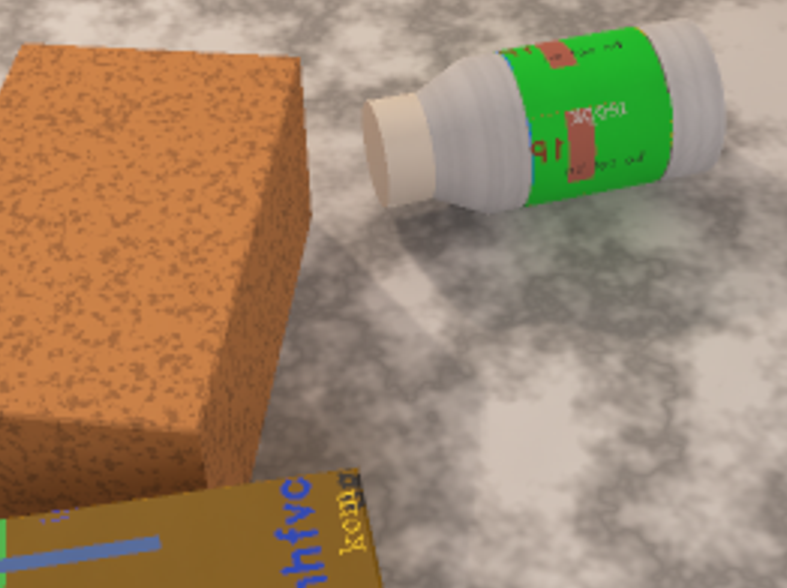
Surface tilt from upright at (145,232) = 90 degrees
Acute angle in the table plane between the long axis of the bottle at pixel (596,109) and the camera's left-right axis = 15 degrees
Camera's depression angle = 45 degrees
